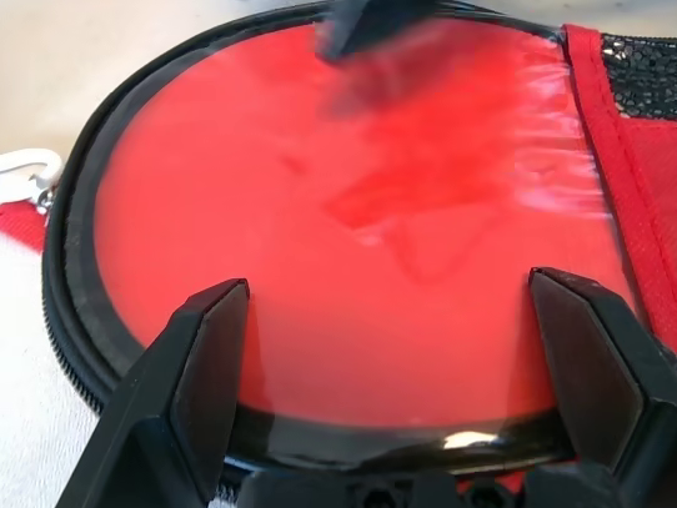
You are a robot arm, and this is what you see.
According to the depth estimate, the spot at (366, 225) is 5 inches from the camera.
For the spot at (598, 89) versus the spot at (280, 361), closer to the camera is the spot at (280, 361).
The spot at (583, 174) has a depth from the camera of 6 inches.
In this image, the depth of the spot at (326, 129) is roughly 6 inches.
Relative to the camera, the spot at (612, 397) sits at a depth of 3 inches.
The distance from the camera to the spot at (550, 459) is 4 inches.
